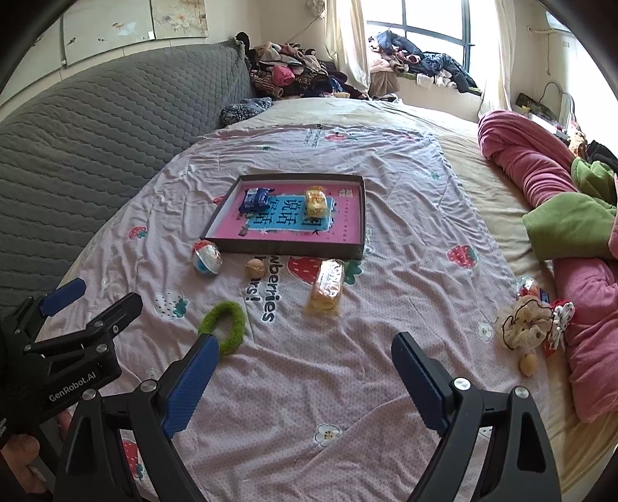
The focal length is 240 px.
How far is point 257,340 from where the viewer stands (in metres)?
0.301

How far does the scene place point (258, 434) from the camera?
218 mm

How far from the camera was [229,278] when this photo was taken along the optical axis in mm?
389

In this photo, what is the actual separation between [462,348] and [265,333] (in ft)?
0.880

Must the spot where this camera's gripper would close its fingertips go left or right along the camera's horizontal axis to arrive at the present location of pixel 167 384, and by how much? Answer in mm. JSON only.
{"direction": "left", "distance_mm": 55}

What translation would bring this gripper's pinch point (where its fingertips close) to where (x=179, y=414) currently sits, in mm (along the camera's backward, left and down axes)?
(63, 49, 17)

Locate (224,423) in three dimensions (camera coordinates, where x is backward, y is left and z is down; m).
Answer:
(-0.227, 0.098, 0.181)

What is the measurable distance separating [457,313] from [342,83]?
7.279 ft

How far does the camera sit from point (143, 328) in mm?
319

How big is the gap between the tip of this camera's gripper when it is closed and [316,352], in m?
0.169

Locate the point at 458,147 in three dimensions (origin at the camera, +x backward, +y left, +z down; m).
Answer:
(-0.724, -0.617, -0.498)

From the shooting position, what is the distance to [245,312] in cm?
33.5

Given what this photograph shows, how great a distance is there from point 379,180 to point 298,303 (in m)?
0.385

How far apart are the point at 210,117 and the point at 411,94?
7.337ft

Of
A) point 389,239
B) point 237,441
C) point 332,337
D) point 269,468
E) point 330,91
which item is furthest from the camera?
point 330,91

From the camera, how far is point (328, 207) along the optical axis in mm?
484

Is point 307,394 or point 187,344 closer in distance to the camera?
point 307,394

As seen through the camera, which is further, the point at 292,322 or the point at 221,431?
the point at 292,322

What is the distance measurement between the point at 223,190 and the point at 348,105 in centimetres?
109.0

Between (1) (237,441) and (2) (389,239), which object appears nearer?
(1) (237,441)

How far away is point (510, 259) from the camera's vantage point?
361 mm

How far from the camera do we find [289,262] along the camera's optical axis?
1.316 feet

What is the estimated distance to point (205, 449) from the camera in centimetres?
20.3

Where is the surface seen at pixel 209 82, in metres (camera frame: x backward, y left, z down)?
(-0.934, 0.549, -1.054)

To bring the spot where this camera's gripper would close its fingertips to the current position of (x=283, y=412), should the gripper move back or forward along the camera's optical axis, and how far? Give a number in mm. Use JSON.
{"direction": "forward", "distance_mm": 107}

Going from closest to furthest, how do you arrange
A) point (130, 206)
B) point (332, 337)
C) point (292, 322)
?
point (332, 337)
point (292, 322)
point (130, 206)

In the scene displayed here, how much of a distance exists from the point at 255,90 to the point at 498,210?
1775 mm
